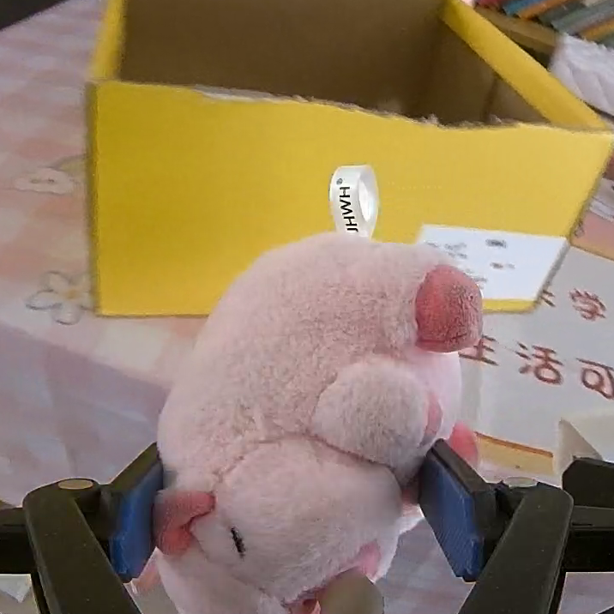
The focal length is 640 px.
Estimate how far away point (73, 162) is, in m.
0.374
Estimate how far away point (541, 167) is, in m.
0.276
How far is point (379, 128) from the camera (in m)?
0.244
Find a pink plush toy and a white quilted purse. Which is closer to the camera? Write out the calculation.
Pink plush toy: at (311, 398), depth ≈ 12.6 cm
White quilted purse: at (607, 81), depth ≈ 60.3 cm
Compare the depths: 12.6 < 60.3
Closer to the camera: pink plush toy
